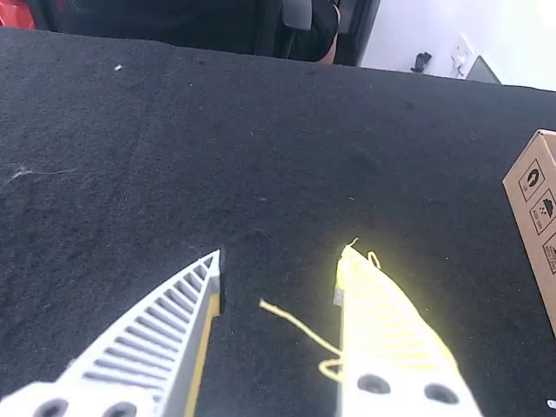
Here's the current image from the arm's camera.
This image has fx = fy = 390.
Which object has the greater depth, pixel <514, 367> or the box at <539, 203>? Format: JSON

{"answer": "box at <539, 203>"}

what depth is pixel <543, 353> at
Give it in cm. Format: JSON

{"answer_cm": 22.8}

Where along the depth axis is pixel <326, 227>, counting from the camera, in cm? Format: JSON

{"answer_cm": 27.9}

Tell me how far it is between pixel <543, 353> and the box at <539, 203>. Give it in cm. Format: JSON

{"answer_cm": 10.8}

